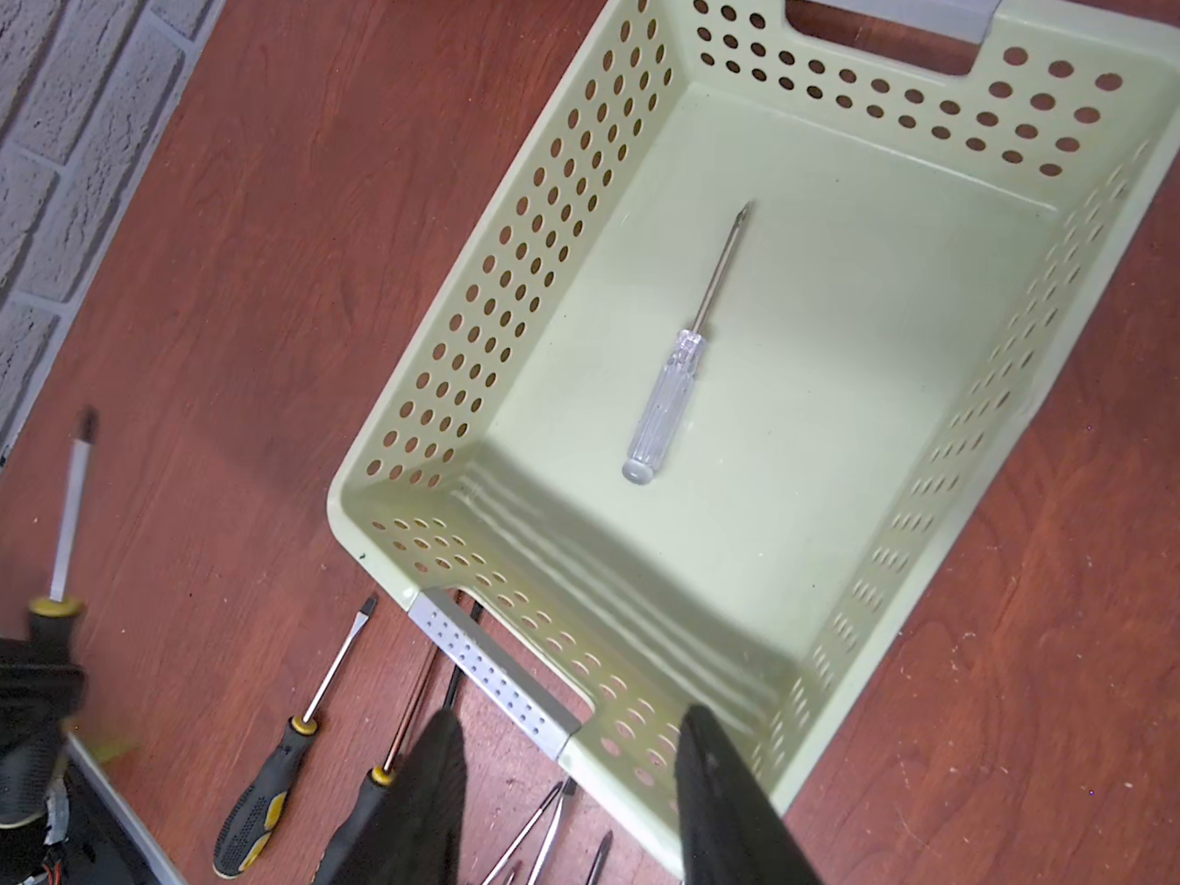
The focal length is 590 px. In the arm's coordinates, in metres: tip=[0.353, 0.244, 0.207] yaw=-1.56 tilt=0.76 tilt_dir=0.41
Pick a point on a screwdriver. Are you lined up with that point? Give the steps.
Screwdriver: pixel (664, 407)
Going straight down, the gripper lands at: (731, 622)
Offset right in the picture ≈ -0.026 m
Offset up in the picture ≈ 0.095 m
Picture right, in the arm's axes = (cos(yaw), sin(yaw)) = (cos(-1.56), sin(-1.56)) = (0.011, -1.000)
Picture up, in the arm's axes = (-sin(yaw), cos(yaw)) = (1.000, 0.011)
Move = offset right × picture right + offset up × picture up = -0.026 × (0.011, -1.000) + 0.095 × (1.000, 0.011) = (0.095, 0.027) m
Target = tip + move = (0.353, 0.244) + (0.095, 0.027) = (0.448, 0.271) m
Length of the move = √(0.095² + 0.027²) = 0.099 m
Lined up (within 0.02 m)? 0.099 ≥ 0.02, so no
